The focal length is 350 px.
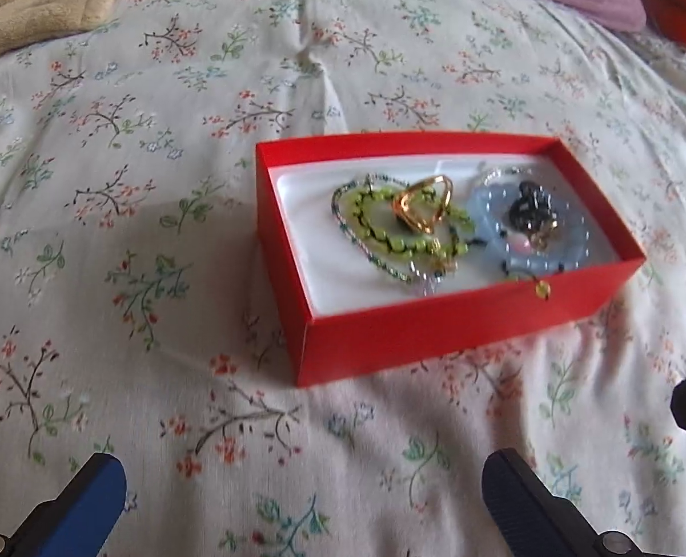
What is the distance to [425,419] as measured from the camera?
0.561 feet

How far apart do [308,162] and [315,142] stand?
11mm

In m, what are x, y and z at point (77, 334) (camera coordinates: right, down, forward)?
(-0.123, 0.024, 0.166)

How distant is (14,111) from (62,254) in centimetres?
24.2

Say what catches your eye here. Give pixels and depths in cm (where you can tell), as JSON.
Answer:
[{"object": "bed", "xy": [77, 261], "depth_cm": 18.7}, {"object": "green bead bracelet", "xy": [363, 226]}, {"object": "red box", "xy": [466, 324], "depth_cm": 16.5}, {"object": "small gold bead", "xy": [542, 289], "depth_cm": 15.0}, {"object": "blue bead bracelet", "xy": [517, 250]}, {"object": "gold ring", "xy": [420, 202]}]

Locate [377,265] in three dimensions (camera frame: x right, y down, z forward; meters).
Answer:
(0.014, -0.005, 0.166)

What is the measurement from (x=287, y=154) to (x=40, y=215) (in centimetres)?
15.9

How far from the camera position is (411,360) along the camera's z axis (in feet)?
0.587

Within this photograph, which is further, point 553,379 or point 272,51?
point 272,51

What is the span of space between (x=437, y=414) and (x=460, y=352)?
33 millimetres

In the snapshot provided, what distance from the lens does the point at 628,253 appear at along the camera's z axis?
0.593ft

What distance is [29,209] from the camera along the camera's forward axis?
207 millimetres

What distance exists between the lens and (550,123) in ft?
1.059

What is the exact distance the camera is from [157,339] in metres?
0.170

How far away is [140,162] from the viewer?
231 millimetres

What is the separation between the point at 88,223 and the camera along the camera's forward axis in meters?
0.201

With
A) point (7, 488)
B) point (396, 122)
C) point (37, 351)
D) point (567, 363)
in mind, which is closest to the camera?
point (7, 488)

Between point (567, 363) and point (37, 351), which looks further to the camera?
point (567, 363)
